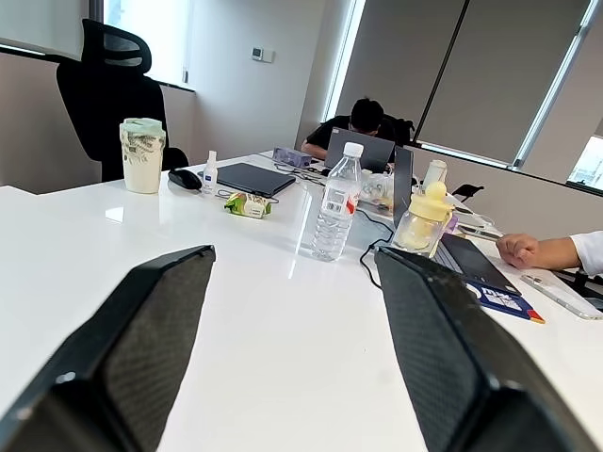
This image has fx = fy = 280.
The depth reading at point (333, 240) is 58 centimeters.
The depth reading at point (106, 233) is 49 centimeters.
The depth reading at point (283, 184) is 107 centimeters.
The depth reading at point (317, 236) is 59 centimeters.
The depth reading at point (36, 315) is 30 centimeters.
